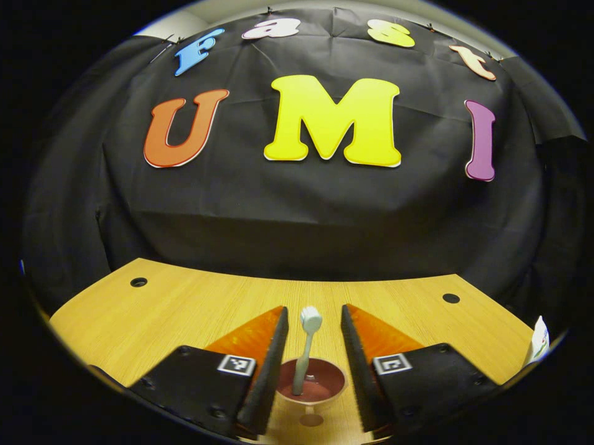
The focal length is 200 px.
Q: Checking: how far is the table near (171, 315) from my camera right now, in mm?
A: Close to 272 mm.
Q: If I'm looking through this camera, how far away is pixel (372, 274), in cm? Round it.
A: 49 cm, roughly.
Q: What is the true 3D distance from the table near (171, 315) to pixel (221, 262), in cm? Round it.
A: About 24 cm.
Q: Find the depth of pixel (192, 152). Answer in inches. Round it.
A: Close to 17 in.
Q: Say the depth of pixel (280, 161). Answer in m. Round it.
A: 0.44 m.
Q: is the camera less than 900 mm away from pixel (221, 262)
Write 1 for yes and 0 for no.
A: 1
